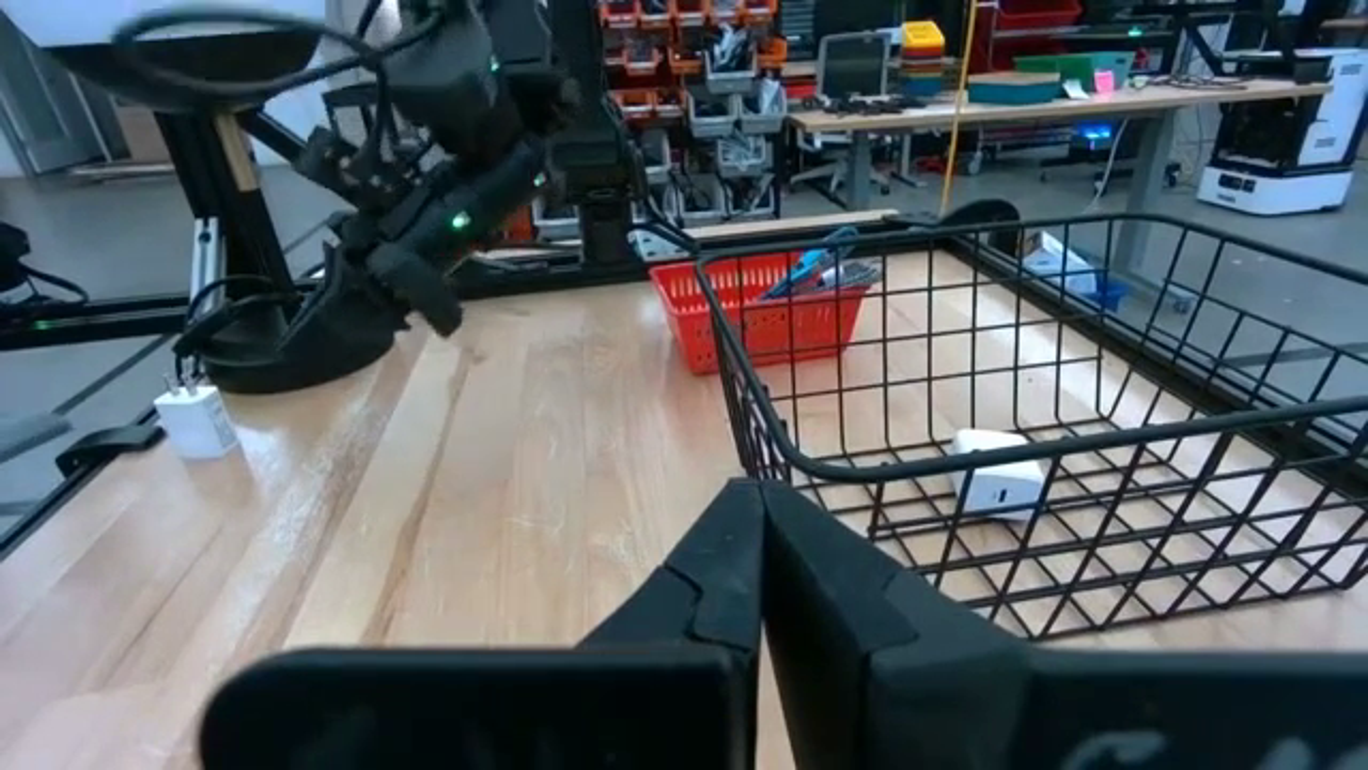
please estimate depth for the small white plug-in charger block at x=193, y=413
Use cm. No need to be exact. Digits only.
45
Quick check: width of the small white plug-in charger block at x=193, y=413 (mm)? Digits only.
42
